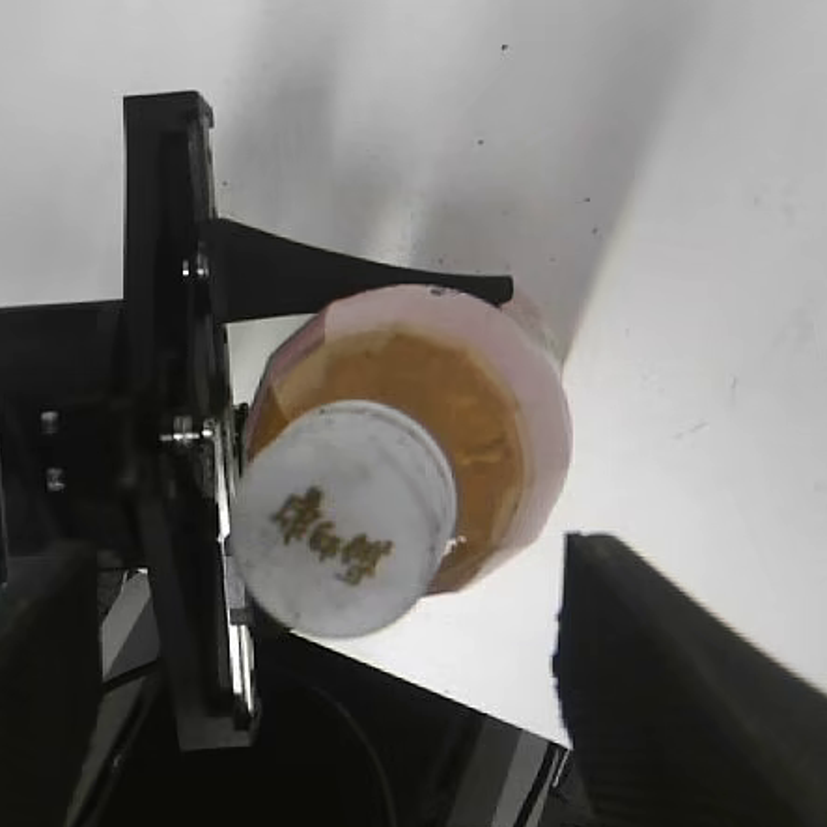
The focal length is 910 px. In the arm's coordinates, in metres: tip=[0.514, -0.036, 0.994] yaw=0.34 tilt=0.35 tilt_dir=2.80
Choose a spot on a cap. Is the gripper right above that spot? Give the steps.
Cap: pixel (338, 519)
Where the gripper would land: (331, 606)
Error right in the picture ≈ 0.003 m
Error up in the picture ≈ 0.015 m
Picture right, in the arm's axes = (cos(yaw), sin(yaw)) = (cos(0.34), sin(0.34)) = (0.943, 0.333)
Picture up, in the arm's axes = (-sin(yaw), cos(yaw)) = (-0.333, 0.943)
Move = error right * picture right + error up * picture up = 0.003 * (0.943, 0.333) + 0.015 * (-0.333, 0.943) = (-0.002, 0.015) m
Target = tip + move = (0.514, -0.036) + (-0.002, 0.015) = (0.512, -0.021) m
Length of the move = sqrt((-0.002)^2 + 0.015^2) = 0.015 m
Lined up (within 0.02 m)? 0.015 < 0.02, so yes
